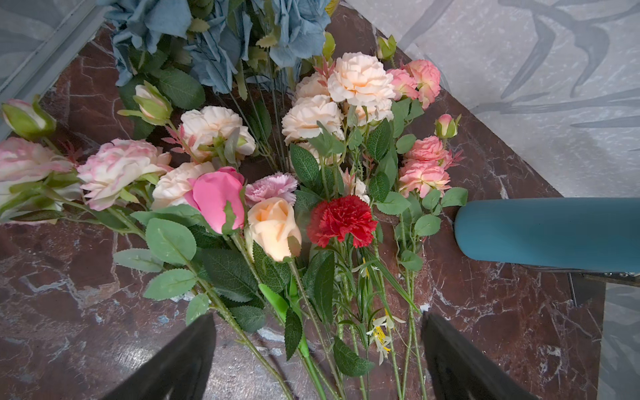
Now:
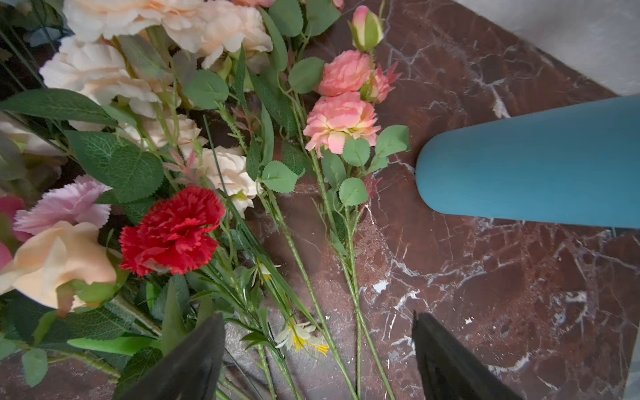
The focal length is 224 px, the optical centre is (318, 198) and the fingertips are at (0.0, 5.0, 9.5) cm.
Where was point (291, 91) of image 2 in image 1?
[396, 151]
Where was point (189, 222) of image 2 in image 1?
[368, 215]
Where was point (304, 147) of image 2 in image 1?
[397, 188]
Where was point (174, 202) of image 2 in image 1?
[348, 201]
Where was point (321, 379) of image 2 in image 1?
[376, 383]
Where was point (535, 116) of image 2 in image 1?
[538, 201]
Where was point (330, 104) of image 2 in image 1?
[425, 165]
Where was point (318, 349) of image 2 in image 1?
[385, 349]
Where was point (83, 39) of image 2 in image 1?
[334, 99]
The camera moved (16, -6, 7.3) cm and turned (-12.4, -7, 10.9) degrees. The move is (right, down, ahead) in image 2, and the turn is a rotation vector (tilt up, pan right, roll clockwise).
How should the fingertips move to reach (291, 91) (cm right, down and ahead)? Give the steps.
Match in image 1: (396, 151)
Lens distortion: small
Without the rotation = (396, 151) rotated by (12.4, 7, -10.9) degrees = (419, 74)
Disparity in x = 419 - 291 = 128 px
Pixels from centre = 419 - 318 = 101 px
Depth = (focal length * move right - pixels from centre * move ahead) / disparity = (224 * 16 - 101 * 7.3) / 128 = (3584 - 737.3) / 128 = 2846.7 / 128 = 22.2 cm
Right of the camera: about -2.7 cm
Down from the camera: about -9.9 cm
Offset = (right, down, depth) - fingertips = (-2.7, -9.9, 22.2) - (0.0, 5.0, 9.5) = (-2.7, -14.9, 12.7) cm
Would closing now pinch that exact spot? no
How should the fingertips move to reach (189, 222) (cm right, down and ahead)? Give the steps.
Match in image 1: (368, 215)
Lens distortion: small
Without the rotation = (368, 215) rotated by (12.4, 7, -10.9) degrees = (396, 153)
Disparity in x = 396 - 189 = 207 px
Pixels from centre = 396 - 318 = 78 px
Depth = (focal length * move right - pixels from centre * move ahead) / disparity = (224 * 16 - 78 * 7.3) / 207 = (3584 - 569.4) / 207 = 3014.6 / 207 = 14.6 cm
Right of the camera: about -8.5 cm
Down from the camera: about 1.4 cm
Offset = (right, down, depth) - fingertips = (-8.5, 1.4, 14.6) - (0.0, 5.0, 9.5) = (-8.5, -3.6, 5.1) cm
Would closing now pinch that exact spot? no
